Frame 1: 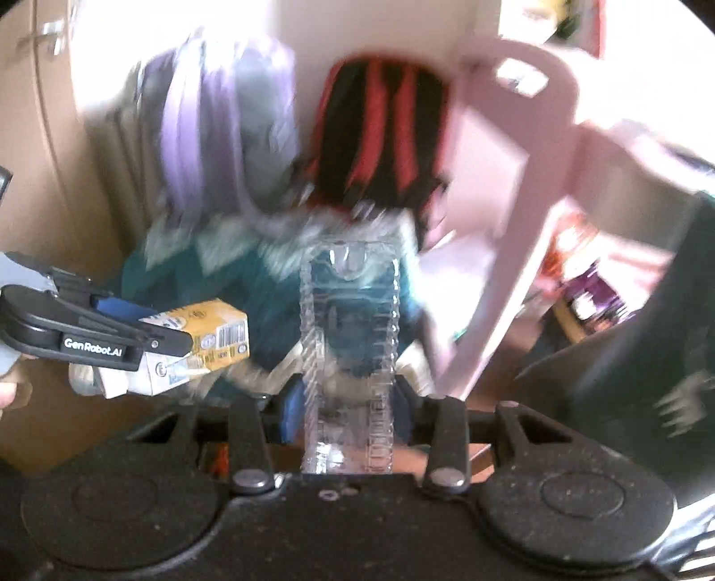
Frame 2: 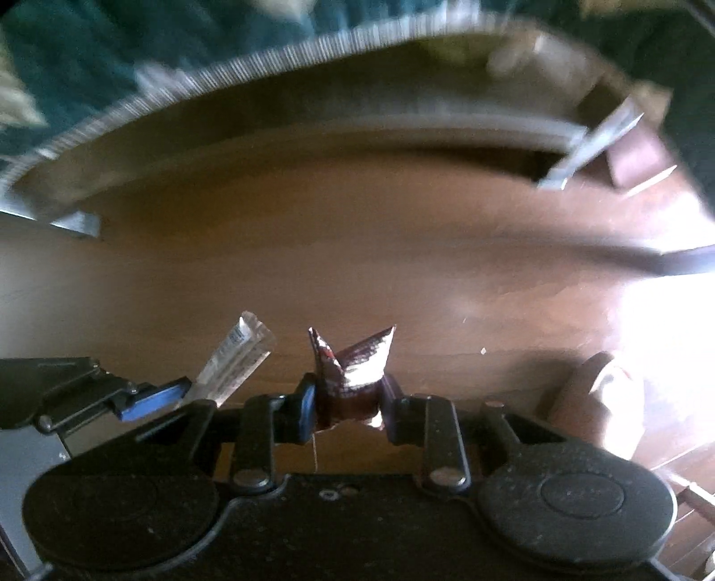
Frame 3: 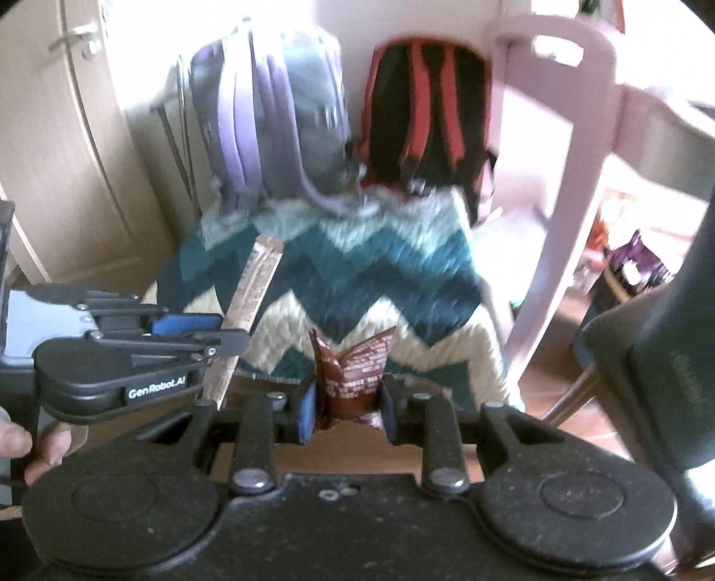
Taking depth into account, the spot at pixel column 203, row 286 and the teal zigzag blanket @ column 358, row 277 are 0.275 m apart.
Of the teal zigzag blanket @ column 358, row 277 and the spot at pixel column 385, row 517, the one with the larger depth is the teal zigzag blanket @ column 358, row 277.
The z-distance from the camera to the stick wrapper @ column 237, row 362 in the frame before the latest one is 0.181 m.
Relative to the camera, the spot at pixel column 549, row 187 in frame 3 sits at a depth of 0.759 m.
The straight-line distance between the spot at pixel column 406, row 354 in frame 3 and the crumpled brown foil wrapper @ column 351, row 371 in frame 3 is 0.413 m.
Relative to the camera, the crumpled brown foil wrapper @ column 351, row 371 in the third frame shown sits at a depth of 0.122 m.
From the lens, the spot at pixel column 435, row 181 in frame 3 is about 0.683 m away.
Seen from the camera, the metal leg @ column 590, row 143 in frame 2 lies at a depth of 0.199 m.
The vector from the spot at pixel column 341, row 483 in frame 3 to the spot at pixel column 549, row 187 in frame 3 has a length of 0.962 m.
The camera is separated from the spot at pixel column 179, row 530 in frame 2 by 0.038 m.
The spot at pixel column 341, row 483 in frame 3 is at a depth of 0.056 m.
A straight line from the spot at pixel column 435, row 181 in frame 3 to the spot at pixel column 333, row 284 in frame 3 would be 0.354 m long.
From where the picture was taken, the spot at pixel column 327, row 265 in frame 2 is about 0.308 m away.
